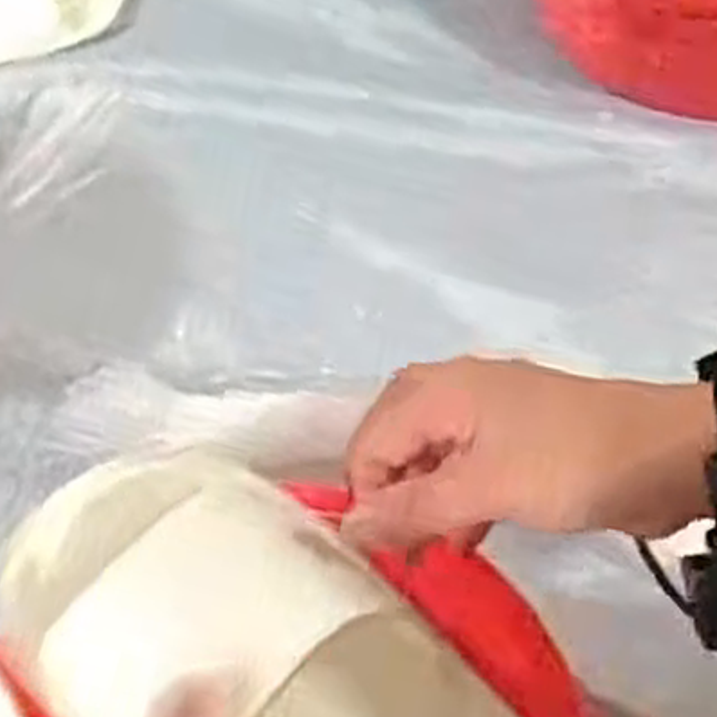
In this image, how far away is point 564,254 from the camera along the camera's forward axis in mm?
887

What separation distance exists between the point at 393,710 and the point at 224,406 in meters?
0.367

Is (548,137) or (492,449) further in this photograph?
(548,137)

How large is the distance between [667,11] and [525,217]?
16.2 cm

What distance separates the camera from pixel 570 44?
3.095 feet

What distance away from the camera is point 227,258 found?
3.105ft

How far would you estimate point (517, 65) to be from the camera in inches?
38.32

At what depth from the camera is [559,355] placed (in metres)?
0.869

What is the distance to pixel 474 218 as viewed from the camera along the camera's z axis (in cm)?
91.2

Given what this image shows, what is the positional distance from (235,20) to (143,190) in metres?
0.154

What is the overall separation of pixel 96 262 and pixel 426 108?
253 millimetres

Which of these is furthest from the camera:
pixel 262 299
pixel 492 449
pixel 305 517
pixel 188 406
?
pixel 262 299

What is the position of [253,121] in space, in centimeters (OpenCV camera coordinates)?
(-7.4, -16.7, 96.6)

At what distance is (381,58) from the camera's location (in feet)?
3.211

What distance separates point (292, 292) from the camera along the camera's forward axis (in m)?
0.929

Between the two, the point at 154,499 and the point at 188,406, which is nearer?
the point at 154,499

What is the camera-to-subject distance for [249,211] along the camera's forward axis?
3.108 feet

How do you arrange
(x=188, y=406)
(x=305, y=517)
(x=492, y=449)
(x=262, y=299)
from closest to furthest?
(x=492, y=449), (x=305, y=517), (x=188, y=406), (x=262, y=299)

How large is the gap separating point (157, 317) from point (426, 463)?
1.662 ft

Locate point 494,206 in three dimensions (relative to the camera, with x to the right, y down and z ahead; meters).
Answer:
(0.091, -0.102, 0.912)

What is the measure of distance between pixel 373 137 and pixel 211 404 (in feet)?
0.780

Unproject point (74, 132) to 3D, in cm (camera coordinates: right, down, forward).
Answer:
(-20.1, -16.2, 99.1)
